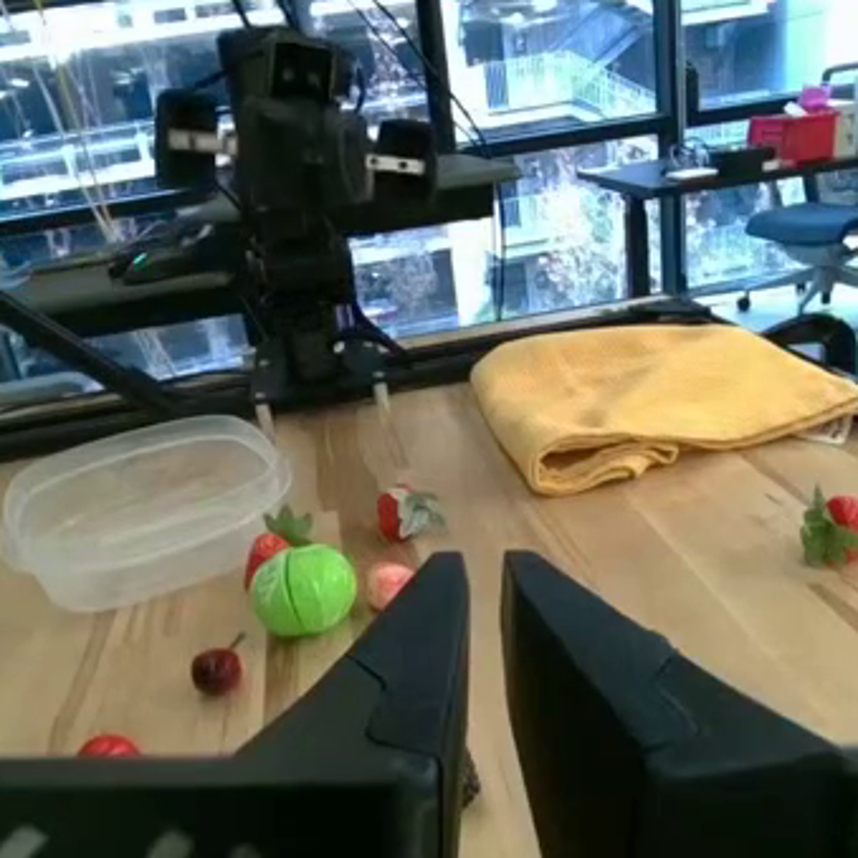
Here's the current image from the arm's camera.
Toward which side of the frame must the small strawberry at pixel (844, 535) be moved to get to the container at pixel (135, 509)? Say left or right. left
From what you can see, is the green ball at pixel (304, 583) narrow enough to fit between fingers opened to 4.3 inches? yes
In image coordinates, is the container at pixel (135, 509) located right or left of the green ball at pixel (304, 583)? left
